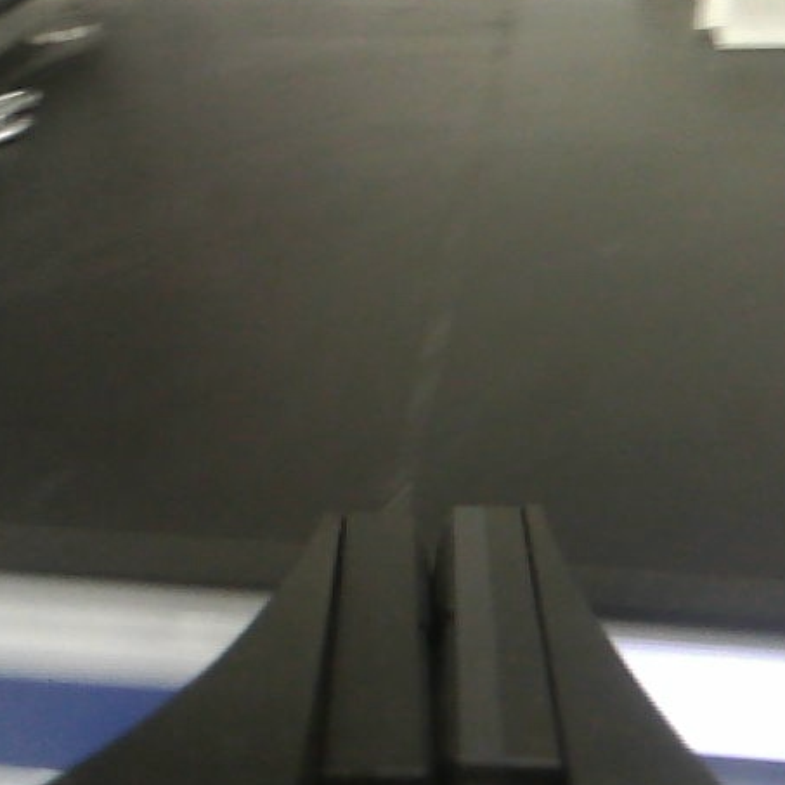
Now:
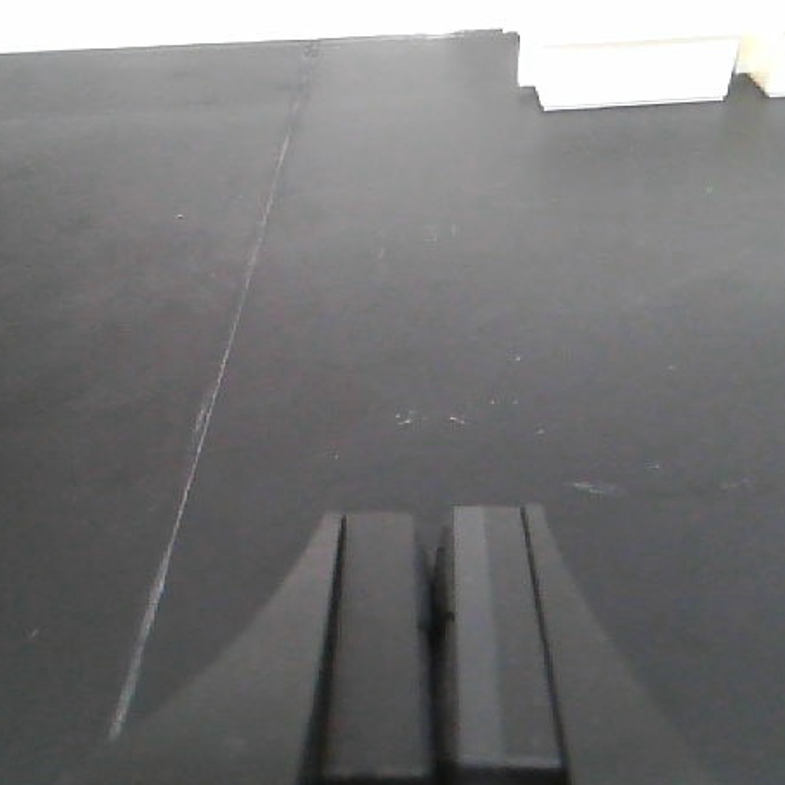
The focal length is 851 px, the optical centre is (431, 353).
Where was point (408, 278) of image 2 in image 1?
[605, 163]
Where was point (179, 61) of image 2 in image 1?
[395, 4]
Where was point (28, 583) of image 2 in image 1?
[344, 324]
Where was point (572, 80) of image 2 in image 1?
[749, 23]
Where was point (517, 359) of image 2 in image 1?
[697, 219]
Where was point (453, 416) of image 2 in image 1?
[646, 252]
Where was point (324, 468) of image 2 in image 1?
[548, 277]
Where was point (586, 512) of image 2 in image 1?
[753, 313]
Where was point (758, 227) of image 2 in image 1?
out of view
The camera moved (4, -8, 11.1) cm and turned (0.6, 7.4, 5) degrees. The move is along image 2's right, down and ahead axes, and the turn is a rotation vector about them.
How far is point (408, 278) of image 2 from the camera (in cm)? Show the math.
In image 1: (605, 163)
Lens distortion: small
Corrected for the turn = (605, 163) rotated by (-0.6, -7.4, -5) degrees = (476, 166)
Disparity in y = 166 - 278 = -112 px
Pixels from centre = 166 - 353 = -187 px
Depth = (focal length · move down - pixels from centre · move ahead) / disparity = (851 · (-8) - (-187) · 11.1) / (-112) = (-6808 - (-2075.7)) / (-112) = -4732.3 / (-112) = 42.3 cm
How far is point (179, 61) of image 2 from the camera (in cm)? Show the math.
In image 1: (395, 4)
Lens distortion: small
Corrected for the turn = (395, 4) rotated by (-0.6, -7.4, -5) degrees = (254, 18)
Disparity in x = 254 - 179 = 75 px
Pixels from centre = 254 - 431 = -177 px
Depth = (focal length · move right - pixels from centre · move ahead) / disparity = (851 · 4 - (-177) · 11.1) / 75 = (3404 - (-1964.7)) / 75 = 5368.7 / 75 = 71.6 cm
